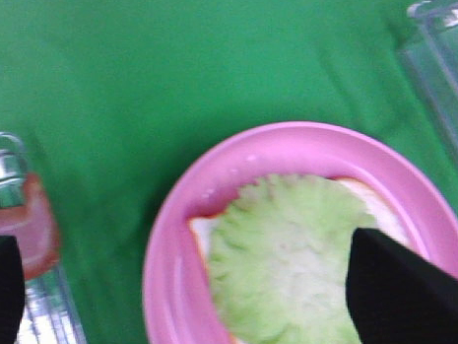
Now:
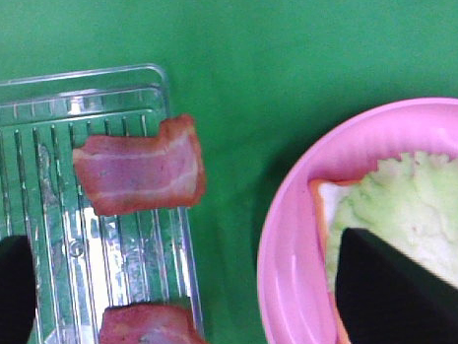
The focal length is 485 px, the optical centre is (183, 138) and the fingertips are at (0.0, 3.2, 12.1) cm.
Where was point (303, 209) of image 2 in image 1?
[185, 248]
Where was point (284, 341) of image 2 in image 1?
out of view
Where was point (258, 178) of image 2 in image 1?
[137, 226]
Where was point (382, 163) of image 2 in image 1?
[241, 190]
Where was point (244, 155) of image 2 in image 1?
[121, 205]
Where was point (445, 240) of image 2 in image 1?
[312, 251]
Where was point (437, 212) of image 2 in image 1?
[300, 227]
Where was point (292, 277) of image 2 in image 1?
[184, 318]
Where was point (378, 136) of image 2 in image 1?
[238, 165]
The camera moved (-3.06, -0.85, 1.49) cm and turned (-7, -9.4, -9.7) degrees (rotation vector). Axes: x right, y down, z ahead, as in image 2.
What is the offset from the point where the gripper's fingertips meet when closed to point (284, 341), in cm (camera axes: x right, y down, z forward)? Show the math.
Match in image 1: out of view, so can't triangulate
Depth ≈ 27.7 cm
Right of the camera = (x - centre x) * depth / focal length = (284 - 183) * 27.7 / 485 = 5.8 cm
Down from the camera = (y - centre y) * depth / focal length = (341 - 138) * 27.7 / 485 = 11.6 cm
From the fingertips = (right, down, depth) - fingertips = (5.8, 11.6, 27.7) - (0.0, 3.2, 12.1) = (5.8, 8.4, 15.6) cm
Would closing now pinch that exact spot? no
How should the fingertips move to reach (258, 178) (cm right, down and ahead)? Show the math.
Match in image 1: (137, 226)
Lens distortion: small
Without the rotation = (137, 226) rotated by (7, 9.4, 9.7) degrees = (208, 164)
Shift in x = 208 - 258 = -50 px
Pixels from centre = 208 - 183 = 25 px
Depth = (focal length * move right - pixels from centre * move ahead) / shift = (485 * (-3.06) - 25 * 1.49) / (-50) = (-1484.1 - 37.25) / (-50) = -1521.35 / (-50) = 30.4 cm
Right of the camera = (x - centre x) * depth / focal length = (258 - 183) * 30.4 / 485 = 4.7 cm
Down from the camera = (y - centre y) * depth / focal length = (178 - 138) * 30.4 / 485 = 2.5 cm
From the fingertips = (right, down, depth) - fingertips = (4.7, 2.5, 30.4) - (0.0, 3.2, 12.1) = (4.7, -0.7, 18.3) cm
Would closing now pinch that exact spot? no
